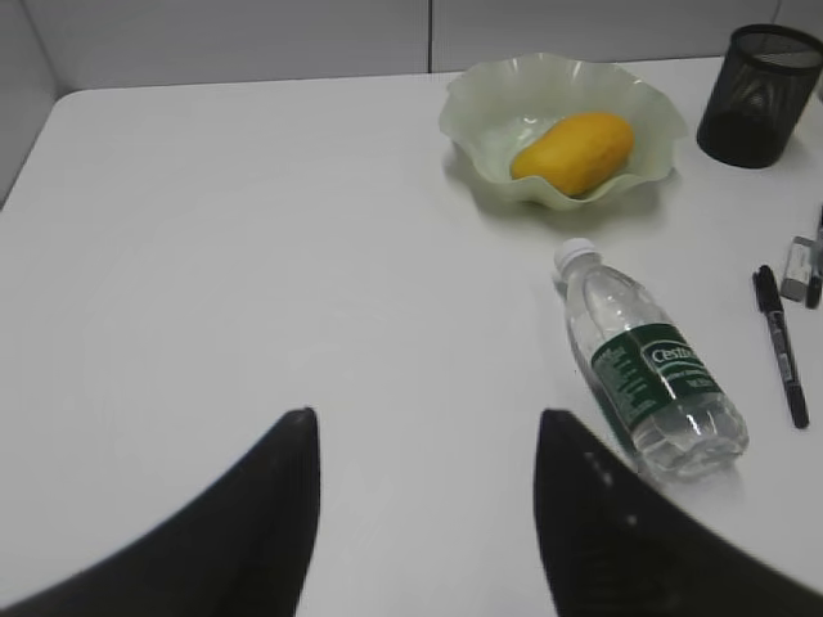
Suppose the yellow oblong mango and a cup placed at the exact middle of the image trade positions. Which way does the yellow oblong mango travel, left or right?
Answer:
left
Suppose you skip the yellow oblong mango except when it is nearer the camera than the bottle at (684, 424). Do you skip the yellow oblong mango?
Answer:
yes
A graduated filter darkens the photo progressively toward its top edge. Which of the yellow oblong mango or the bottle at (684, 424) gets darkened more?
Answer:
the yellow oblong mango
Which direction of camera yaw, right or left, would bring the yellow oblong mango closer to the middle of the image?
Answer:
right
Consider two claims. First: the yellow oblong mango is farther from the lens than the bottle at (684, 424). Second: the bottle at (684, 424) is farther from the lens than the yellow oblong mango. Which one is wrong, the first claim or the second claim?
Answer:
the second claim
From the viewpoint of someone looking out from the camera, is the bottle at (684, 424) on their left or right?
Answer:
right
